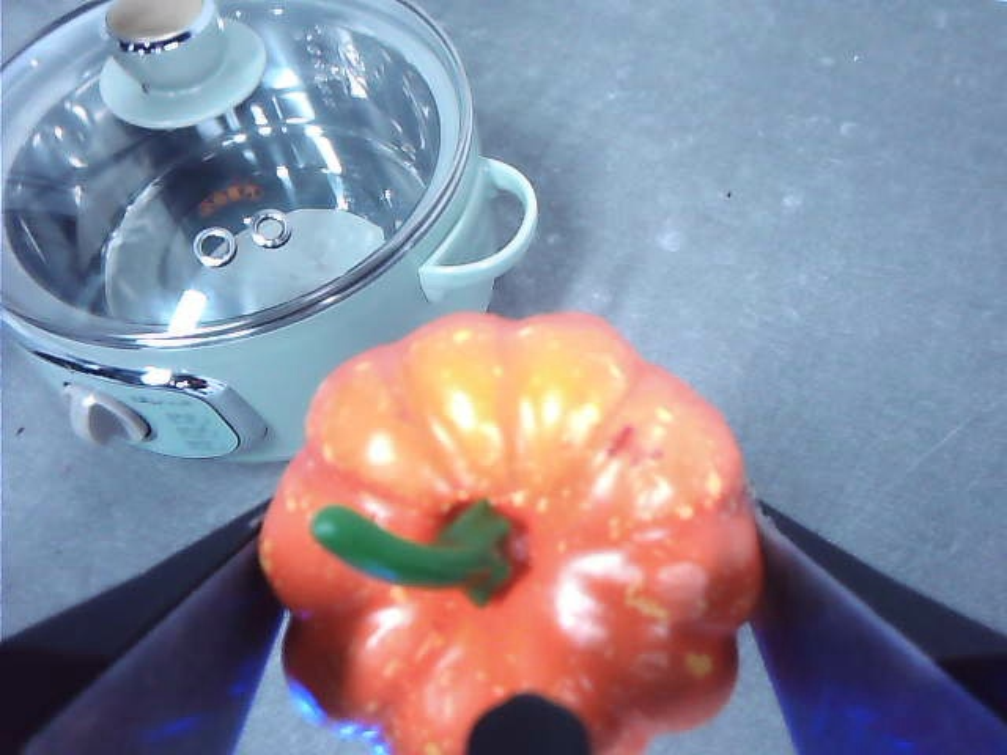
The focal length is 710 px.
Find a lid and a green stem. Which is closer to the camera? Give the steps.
Lid: at (214, 243), depth ~ 28.0 cm
Green stem: at (463, 559), depth ~ 8.4 cm
Depths: 8.4 < 28.0
Answer: green stem
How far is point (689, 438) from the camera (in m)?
0.095
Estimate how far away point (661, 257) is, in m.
0.461
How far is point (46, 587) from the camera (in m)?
0.367
